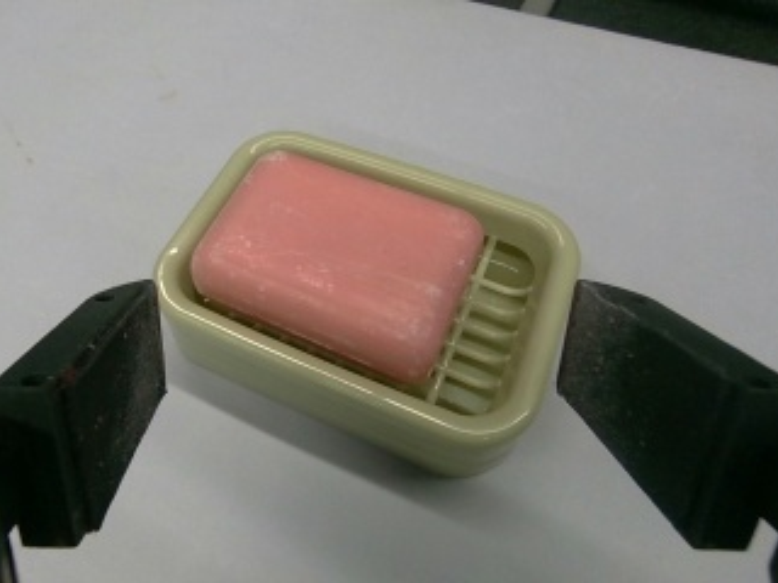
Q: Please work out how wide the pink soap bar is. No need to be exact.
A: 53 mm
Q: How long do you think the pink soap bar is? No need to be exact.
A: 75 mm
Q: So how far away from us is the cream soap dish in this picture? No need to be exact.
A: 144 mm
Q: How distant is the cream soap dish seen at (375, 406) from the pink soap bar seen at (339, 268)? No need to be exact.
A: 39 mm
